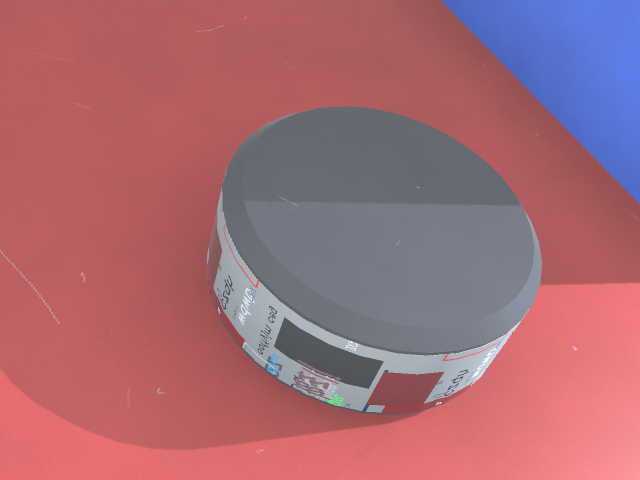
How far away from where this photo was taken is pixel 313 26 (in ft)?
1.02

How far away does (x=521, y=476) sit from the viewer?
19.4cm

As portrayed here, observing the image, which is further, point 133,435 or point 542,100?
point 542,100

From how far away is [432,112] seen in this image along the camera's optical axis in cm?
29.2

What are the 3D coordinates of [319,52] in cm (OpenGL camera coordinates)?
(0.0, 7.2, -30.1)

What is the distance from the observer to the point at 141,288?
0.20 meters

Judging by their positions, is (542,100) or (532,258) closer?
(532,258)

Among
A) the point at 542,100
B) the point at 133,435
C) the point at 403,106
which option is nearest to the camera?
the point at 133,435

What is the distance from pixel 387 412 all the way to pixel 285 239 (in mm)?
50

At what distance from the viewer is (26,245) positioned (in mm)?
204

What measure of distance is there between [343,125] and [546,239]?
88 mm

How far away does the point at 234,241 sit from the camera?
0.595 feet

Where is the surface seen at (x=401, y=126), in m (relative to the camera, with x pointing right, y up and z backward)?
(0.023, 0.032, -0.221)

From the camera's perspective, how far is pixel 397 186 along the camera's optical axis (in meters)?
0.20

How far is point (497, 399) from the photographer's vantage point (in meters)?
0.21

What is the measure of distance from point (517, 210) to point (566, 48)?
4.73 inches

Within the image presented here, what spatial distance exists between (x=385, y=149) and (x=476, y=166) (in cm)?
2.7

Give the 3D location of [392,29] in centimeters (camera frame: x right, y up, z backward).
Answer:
(3.0, 8.8, -32.6)

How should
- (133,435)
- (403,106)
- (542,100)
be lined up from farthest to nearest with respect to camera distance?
(542,100), (403,106), (133,435)

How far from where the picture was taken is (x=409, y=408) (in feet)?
0.63

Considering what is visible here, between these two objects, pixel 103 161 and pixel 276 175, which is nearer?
pixel 276 175

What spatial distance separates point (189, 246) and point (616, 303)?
134 millimetres

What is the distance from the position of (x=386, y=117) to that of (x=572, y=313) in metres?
0.08
